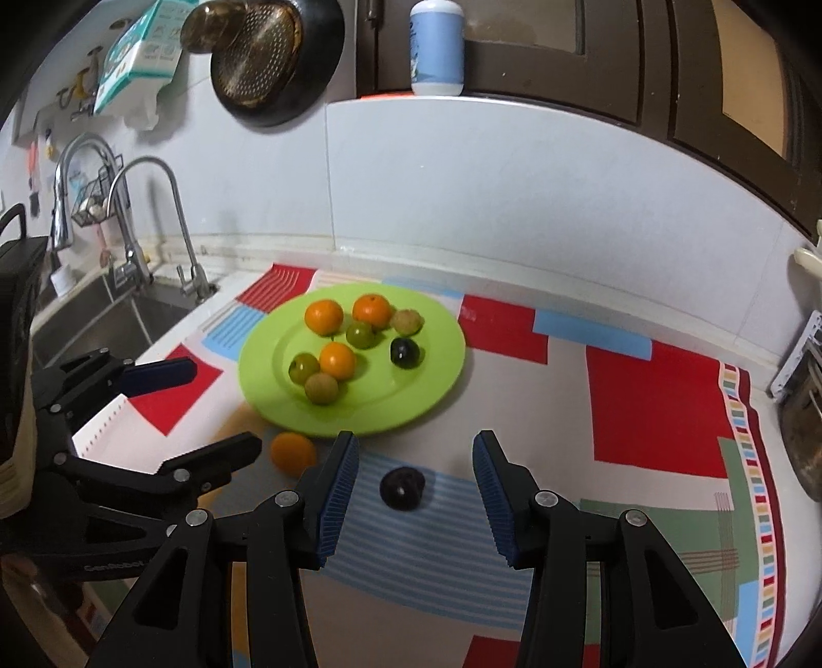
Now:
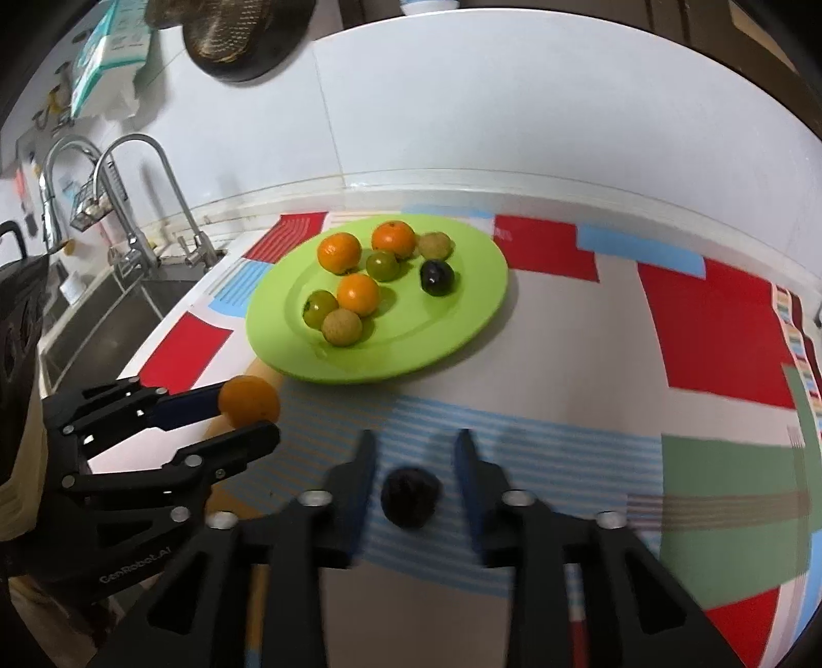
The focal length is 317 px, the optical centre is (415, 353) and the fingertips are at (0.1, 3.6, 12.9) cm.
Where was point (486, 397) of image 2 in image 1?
[437, 460]
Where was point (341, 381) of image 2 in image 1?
[317, 434]
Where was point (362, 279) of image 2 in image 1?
[342, 348]
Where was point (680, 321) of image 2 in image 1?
[617, 400]
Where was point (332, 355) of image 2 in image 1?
[311, 411]
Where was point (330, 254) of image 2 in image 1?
[316, 318]
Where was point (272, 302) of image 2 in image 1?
[262, 353]
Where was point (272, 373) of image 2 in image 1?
[257, 419]
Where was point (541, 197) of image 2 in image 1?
[507, 282]
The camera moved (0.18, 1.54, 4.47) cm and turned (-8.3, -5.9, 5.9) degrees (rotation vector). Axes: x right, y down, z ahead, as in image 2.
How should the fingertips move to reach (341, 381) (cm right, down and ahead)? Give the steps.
In image 1: (317, 434)
Lens distortion: too large to triangulate
Estimated depth: about 17.8 cm
Right of the camera = (x - centre x) * depth / focal length = (341 - 415) * 17.8 / 317 = -4.2 cm
Down from the camera = (y - centre y) * depth / focal length = (381 - 353) * 17.8 / 317 = 1.6 cm
From the fingertips = (right, down, depth) - fingertips = (-4.2, 1.6, 17.8) - (0.1, 3.6, 12.9) = (-4.3, -2.0, 4.9) cm
If I closed now, would that point be between the fingertips? no
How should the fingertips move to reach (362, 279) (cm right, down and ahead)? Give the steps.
In image 1: (342, 348)
Lens distortion: too large to triangulate
Estimated depth: about 22.0 cm
Right of the camera: about -3.8 cm
Down from the camera: about -5.3 cm
From the fingertips = (right, down, depth) - fingertips = (-3.8, -5.3, 22.0) - (0.1, 3.6, 12.9) = (-3.9, -8.9, 9.1) cm
If I closed now, would that point be between the fingertips? no
